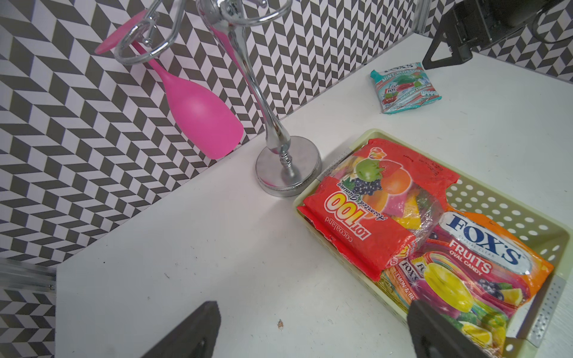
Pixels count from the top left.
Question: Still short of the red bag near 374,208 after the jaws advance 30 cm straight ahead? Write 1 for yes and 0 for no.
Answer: 0

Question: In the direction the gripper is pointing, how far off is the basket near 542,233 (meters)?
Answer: 0.144 m.

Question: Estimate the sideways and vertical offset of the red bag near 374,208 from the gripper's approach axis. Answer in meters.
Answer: 0.090 m right; 0.044 m down.

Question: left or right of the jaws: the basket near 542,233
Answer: Right.

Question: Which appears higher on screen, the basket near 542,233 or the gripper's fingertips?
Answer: The basket near 542,233.

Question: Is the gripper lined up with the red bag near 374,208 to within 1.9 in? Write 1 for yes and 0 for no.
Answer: 0

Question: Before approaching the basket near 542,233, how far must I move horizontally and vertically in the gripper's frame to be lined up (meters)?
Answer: 0.304 m right; 0.070 m down.

